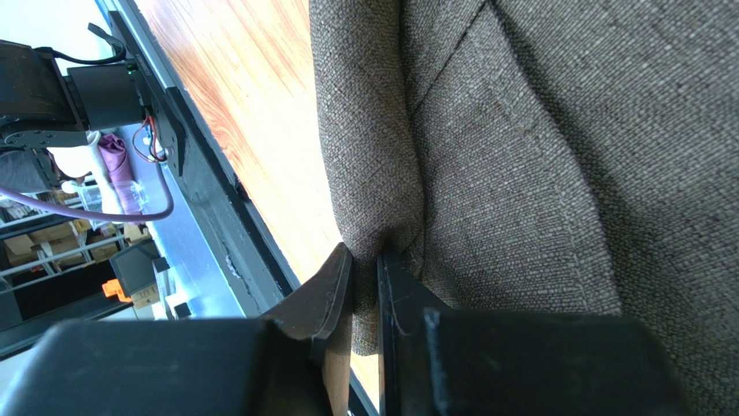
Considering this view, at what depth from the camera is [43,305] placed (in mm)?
4069

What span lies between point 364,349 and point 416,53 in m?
0.110

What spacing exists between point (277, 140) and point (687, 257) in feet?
0.618

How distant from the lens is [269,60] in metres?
0.194

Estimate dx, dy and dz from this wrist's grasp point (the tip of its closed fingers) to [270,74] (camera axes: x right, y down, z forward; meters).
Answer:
(-0.050, -0.087, 0.047)

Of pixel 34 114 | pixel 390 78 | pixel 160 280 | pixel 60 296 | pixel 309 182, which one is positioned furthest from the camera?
pixel 60 296

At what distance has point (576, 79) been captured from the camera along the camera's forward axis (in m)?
0.086

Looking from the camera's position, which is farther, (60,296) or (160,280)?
(60,296)

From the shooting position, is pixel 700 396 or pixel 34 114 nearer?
pixel 700 396

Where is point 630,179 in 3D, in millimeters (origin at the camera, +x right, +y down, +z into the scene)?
(60, -6, 83)

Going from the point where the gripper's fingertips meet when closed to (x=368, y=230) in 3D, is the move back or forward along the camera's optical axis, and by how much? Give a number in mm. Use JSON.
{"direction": "back", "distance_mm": 21}

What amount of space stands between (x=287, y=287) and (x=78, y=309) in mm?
4927

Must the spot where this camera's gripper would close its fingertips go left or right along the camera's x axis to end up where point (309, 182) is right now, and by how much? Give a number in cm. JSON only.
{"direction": "left", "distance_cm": 2.9}

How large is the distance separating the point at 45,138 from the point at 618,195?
434 millimetres

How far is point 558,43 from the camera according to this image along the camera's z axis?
3.39 inches

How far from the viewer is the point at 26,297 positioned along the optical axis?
159.90 inches

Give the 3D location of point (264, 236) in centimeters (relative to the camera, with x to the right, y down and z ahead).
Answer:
(-8.3, 2.4, 30.6)

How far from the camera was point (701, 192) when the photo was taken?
7.5 cm

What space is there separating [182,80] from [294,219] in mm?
185

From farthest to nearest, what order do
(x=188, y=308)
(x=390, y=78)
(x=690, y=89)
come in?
(x=188, y=308)
(x=390, y=78)
(x=690, y=89)

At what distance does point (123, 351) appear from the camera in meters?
0.032

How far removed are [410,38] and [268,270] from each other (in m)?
0.226

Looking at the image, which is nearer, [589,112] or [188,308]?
[589,112]

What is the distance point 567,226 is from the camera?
9.5cm

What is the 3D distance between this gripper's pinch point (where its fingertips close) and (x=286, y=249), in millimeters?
122

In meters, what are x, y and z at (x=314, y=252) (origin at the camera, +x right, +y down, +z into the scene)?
(-0.030, 0.027, 0.225)

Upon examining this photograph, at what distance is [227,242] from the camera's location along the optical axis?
0.359 m
